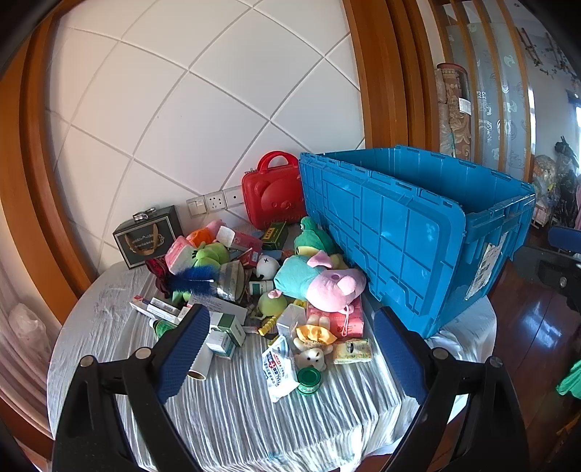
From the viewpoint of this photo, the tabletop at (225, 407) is 31.5 cm away.
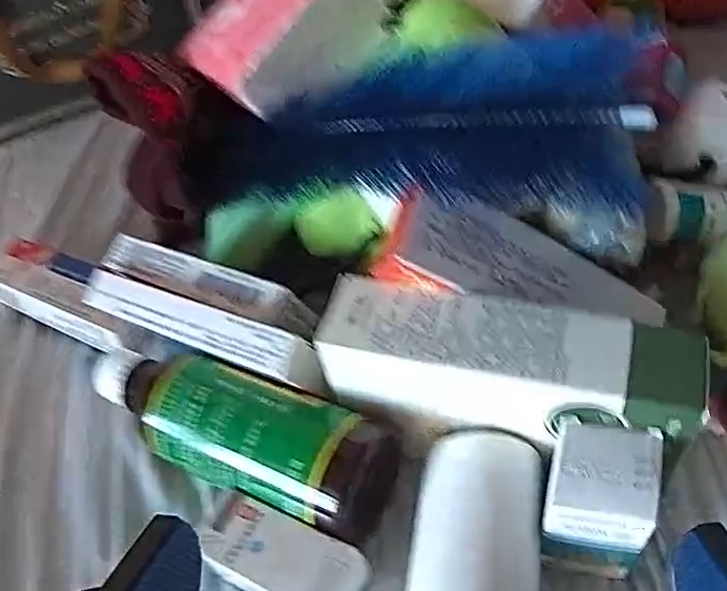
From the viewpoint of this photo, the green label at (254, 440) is 25.3 cm away.
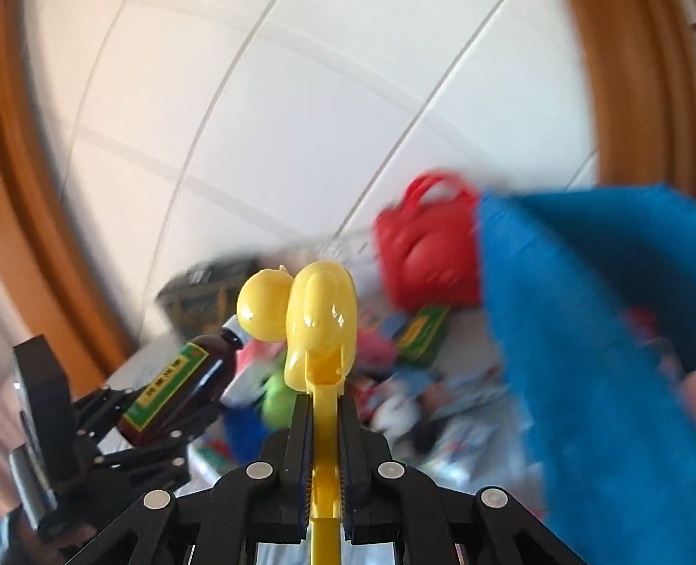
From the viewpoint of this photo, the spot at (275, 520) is 5.9 cm away.
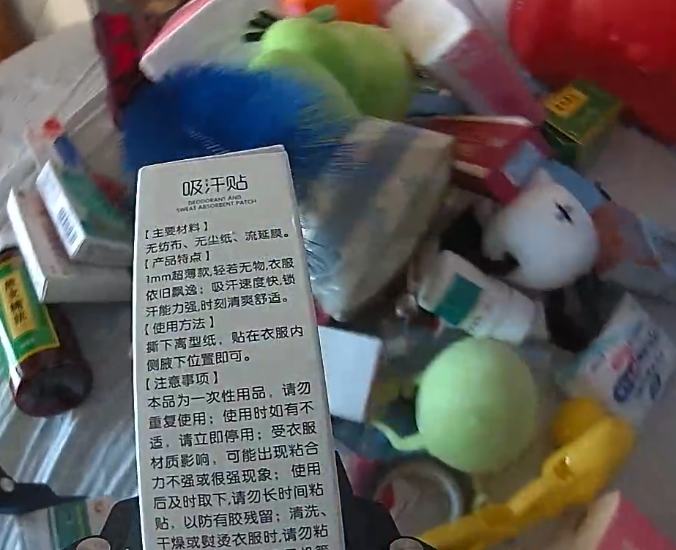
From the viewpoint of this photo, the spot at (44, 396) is 20.2 cm away.
